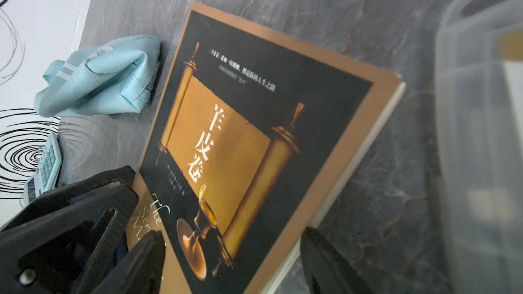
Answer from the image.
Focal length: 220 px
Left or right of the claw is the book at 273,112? Right
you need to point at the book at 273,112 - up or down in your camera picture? Up
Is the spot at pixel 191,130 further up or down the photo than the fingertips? Up
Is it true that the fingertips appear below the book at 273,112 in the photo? Yes
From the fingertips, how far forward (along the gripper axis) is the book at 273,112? Around 3.1 cm
